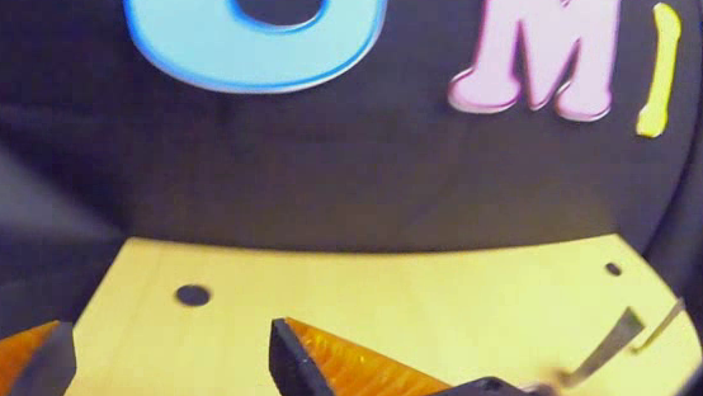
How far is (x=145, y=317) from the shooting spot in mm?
407

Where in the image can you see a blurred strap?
(612,343)

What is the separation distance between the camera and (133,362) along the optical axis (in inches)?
13.69

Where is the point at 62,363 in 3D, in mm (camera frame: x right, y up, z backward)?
(-85, -68, -99)

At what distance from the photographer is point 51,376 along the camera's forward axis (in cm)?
8.8

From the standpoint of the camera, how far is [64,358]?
0.334ft

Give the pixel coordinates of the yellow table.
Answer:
[453,298]

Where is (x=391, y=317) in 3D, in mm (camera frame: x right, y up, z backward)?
(63, -170, -506)

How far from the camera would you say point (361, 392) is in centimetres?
9.6

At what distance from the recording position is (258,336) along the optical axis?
0.43m

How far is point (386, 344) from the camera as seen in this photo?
463 mm

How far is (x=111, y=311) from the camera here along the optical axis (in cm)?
39.6
